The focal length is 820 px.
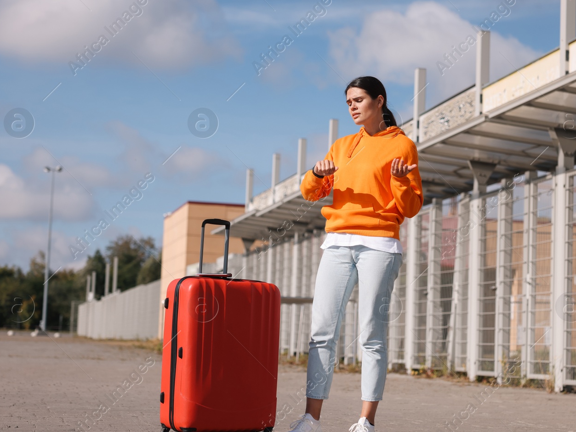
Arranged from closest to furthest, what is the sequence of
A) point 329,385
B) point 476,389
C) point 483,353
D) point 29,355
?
point 329,385 → point 476,389 → point 483,353 → point 29,355

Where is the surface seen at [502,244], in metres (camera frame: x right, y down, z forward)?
(3.51, 0.47, 13.43)

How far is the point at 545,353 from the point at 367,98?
8014mm

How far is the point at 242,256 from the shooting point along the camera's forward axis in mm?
28703

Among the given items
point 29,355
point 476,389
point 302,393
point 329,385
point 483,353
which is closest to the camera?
point 329,385

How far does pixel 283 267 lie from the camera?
82.9ft

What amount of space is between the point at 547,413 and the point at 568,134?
15.5ft

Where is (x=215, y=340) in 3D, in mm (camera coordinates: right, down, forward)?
(-417, 718, 4758)

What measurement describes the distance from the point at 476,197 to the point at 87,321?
6790 cm

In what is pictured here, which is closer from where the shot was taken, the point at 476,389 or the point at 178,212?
the point at 476,389

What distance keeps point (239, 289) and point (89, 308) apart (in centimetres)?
7459

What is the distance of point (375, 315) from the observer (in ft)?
16.0

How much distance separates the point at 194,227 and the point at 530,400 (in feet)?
95.6

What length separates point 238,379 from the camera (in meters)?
4.80

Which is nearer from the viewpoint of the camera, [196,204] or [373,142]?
[373,142]

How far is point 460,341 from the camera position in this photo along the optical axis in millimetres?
14687

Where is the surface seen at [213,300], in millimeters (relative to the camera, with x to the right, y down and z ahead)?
(-435, 492, 4778)

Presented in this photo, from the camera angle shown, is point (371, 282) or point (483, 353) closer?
point (371, 282)

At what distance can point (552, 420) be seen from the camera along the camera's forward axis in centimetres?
721

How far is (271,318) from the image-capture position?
4.99 metres

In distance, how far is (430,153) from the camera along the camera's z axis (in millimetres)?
13503

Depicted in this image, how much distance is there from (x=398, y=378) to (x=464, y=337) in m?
1.49

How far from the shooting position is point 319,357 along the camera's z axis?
496cm
